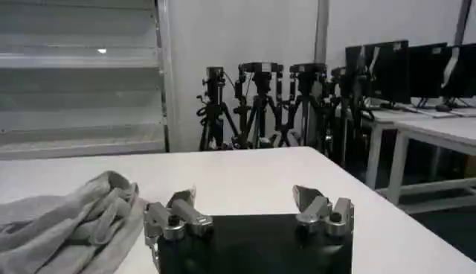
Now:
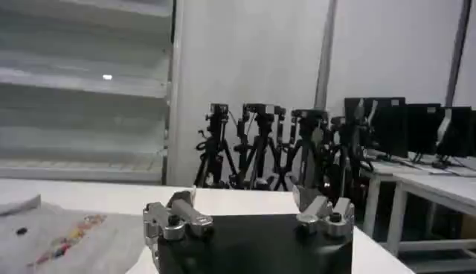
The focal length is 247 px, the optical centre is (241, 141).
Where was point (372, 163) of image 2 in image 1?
[374, 112]
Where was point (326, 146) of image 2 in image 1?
[327, 99]
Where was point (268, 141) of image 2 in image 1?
[267, 99]
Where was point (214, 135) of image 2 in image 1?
[212, 99]
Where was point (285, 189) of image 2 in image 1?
[289, 145]
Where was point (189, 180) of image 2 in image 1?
[194, 146]
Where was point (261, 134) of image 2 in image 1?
[259, 93]
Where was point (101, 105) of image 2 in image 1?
[96, 80]
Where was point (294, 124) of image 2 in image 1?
[293, 80]
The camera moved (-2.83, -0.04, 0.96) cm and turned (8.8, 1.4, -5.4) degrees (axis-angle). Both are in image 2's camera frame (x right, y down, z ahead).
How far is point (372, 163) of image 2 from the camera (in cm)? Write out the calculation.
Match in image 1: (374, 112)
Lens distortion: small
Corrected for the turn = (374, 112) rotated by (-8.8, -1.4, 5.4) degrees = (366, 162)
Disparity in x = 366 − 372 = -6 px, too small to triangulate
Depth by eye ≈ 150.4 cm
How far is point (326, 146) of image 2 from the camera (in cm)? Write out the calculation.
Match in image 1: (327, 99)
Lens distortion: small
Corrected for the turn = (327, 99) rotated by (-8.8, -1.4, 5.4) degrees = (321, 145)
Disparity in x = 321 − 326 = -5 px, too small to triangulate
Depth by eye ≈ 142.2 cm
